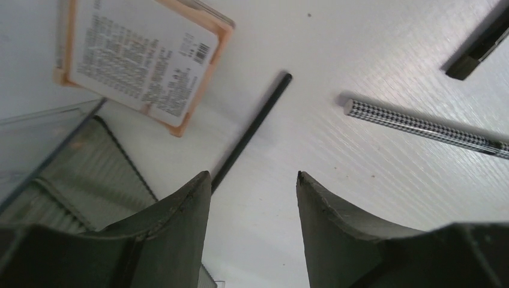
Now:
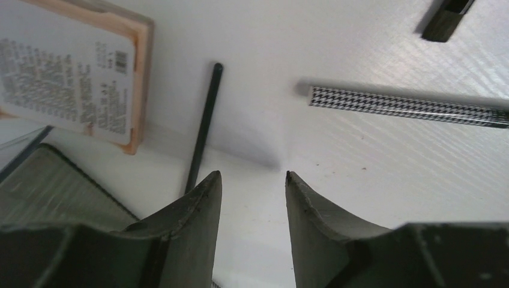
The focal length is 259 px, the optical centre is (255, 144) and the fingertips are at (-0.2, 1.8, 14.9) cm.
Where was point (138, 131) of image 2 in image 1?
[192, 115]
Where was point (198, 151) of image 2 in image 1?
[242, 144]
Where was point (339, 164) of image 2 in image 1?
[353, 170]
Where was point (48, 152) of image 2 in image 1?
[96, 126]
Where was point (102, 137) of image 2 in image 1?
[156, 117]
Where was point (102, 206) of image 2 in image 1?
[130, 186]
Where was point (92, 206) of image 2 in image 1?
[121, 184]
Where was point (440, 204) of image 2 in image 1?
[427, 215]
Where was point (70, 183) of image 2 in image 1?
[108, 159]
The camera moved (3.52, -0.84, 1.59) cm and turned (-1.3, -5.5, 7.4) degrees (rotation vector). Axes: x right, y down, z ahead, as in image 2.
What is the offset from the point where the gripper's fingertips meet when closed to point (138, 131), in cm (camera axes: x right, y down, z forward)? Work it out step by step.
Same point in image 1: (192, 115)
Lens distortion: small
With the camera's turn undone = (192, 115) rotated by (1.3, 5.5, -7.4) degrees = (214, 116)
Shift in x = 214 − 138 = 76 px
Pixels from centre = 214 − 255 = -41 px
Depth = (focal length × move right − pixels from centre × move ahead) ÷ shift = (259 × 3.52 − (-41) × 1.59) ÷ 76 = (911.68 − (-65.19)) ÷ 76 = 976.87 ÷ 76 = 12.9 cm
Right of the camera = (x − centre x) × depth ÷ focal length = (138 − 255) × 12.9 ÷ 259 = -5.8 cm
Down from the camera = (y − centre y) × depth ÷ focal length = (131 − 144) × 12.9 ÷ 259 = -0.6 cm
Offset = (right, down, depth) − fingertips = (-5.8, -0.6, 12.9) − (-0.2, 1.8, 14.9) = (-5.6, -2.4, -2.0) cm
If I closed now, would that point be between the fingertips? no
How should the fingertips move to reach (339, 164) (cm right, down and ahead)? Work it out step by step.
Same point in image 1: (353, 170)
Lens distortion: small
With the camera's turn undone = (353, 170) rotated by (1.3, 5.5, -7.4) degrees = (385, 150)
Shift in x = 385 − 339 = 46 px
Pixels from centre = 385 − 255 = 130 px
Depth = (focal length × move right − pixels from centre × move ahead) ÷ shift = (259 × 3.52 − 130 × 1.59) ÷ 46 = (911.68 − 206.7) ÷ 46 = 704.98 ÷ 46 = 15.3 cm
Right of the camera = (x − centre x) × depth ÷ focal length = (339 − 255) × 15.3 ÷ 259 = 5.0 cm
Down from the camera = (y − centre y) × depth ÷ focal length = (164 − 144) × 15.3 ÷ 259 = 1.2 cm
Offset = (right, down, depth) − fingertips = (5.0, 1.2, 15.3) − (-0.2, 1.8, 14.9) = (5.2, -0.6, 0.4) cm
If I closed now, would that point be between the fingertips? no
